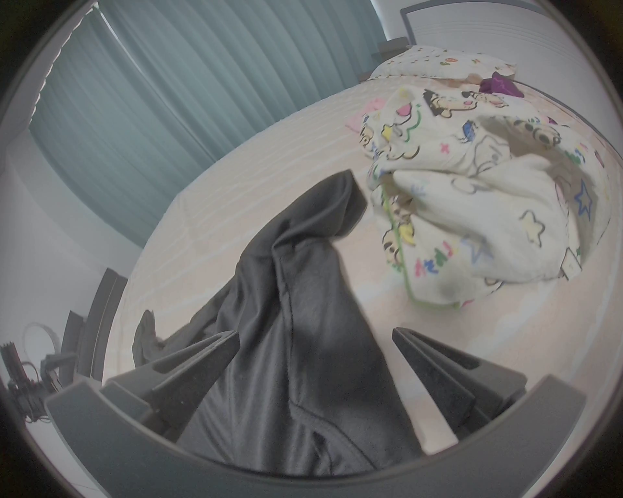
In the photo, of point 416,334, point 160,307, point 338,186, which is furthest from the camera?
point 160,307

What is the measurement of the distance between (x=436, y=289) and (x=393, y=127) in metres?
0.15

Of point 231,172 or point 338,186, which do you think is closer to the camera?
point 338,186

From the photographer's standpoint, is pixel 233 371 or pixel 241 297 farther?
pixel 241 297

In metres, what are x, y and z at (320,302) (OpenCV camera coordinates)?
(0.007, 0.041, 0.125)

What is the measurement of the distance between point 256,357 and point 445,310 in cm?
15.1

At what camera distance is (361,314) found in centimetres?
11.7

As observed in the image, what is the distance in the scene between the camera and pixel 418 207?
9.8 centimetres

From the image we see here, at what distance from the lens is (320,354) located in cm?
10.8

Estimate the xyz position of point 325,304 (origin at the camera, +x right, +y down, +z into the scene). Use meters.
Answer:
(0.011, 0.042, 0.122)

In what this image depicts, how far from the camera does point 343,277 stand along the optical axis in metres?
0.14

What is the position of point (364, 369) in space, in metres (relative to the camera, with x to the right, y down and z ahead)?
(0.035, 0.080, 0.094)

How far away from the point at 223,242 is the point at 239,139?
1.29m

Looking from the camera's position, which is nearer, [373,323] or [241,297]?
[373,323]

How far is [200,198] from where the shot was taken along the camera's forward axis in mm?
536

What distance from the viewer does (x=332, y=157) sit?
0.896ft

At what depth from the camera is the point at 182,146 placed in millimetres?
1026

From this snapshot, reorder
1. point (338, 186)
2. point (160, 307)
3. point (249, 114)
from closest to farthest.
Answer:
1. point (338, 186)
2. point (160, 307)
3. point (249, 114)

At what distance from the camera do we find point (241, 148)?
2.570ft

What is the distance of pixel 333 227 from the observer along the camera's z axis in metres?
0.15

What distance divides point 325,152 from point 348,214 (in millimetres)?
198

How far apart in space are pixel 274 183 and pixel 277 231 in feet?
0.63
